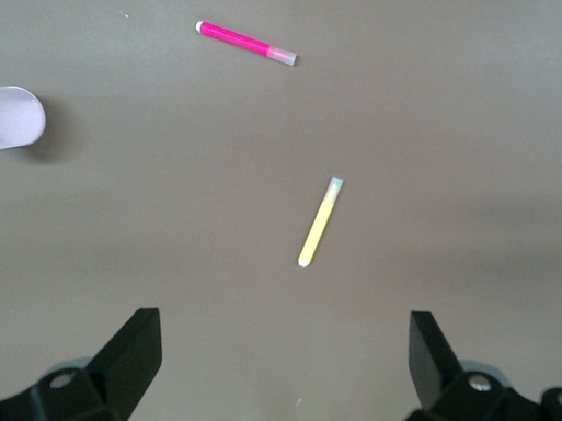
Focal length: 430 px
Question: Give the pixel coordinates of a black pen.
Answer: Not in view

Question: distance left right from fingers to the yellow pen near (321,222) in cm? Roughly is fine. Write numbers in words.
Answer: Right: two centimetres

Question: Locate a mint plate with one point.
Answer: Not in this picture

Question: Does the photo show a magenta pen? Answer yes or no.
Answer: Yes

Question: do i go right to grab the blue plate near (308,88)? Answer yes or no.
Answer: No blue plate in view

